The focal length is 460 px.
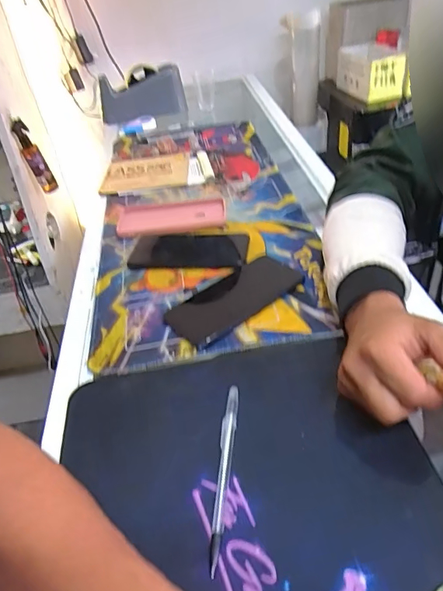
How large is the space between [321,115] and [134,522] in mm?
1154

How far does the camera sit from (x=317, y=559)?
0.310m

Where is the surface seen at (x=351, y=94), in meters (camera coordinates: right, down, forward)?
(0.342, -0.527, 1.206)

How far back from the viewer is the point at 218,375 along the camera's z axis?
0.440 metres

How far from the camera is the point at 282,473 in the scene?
363 millimetres

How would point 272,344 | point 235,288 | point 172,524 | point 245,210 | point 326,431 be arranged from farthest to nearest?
point 245,210
point 235,288
point 272,344
point 326,431
point 172,524

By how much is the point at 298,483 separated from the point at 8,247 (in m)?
1.027

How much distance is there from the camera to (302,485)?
13.91 inches

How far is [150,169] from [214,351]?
45.1 cm

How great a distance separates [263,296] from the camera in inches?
20.69

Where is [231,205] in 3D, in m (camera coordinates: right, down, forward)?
(0.016, -0.140, 0.715)

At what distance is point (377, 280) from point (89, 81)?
996mm

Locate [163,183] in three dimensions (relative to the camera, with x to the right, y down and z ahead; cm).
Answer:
(-9.8, -18.8, 77.5)

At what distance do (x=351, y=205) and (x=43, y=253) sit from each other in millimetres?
740

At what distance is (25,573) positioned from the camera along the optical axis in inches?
10.12

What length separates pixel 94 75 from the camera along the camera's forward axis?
111.8 centimetres

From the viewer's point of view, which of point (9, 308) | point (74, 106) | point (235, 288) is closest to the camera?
point (235, 288)

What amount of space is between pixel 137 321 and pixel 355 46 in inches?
40.58

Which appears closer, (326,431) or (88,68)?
(326,431)

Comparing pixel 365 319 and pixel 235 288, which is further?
pixel 235 288

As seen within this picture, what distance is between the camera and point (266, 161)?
2.663 feet

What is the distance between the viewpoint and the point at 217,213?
676mm

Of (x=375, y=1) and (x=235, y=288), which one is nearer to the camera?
(x=235, y=288)
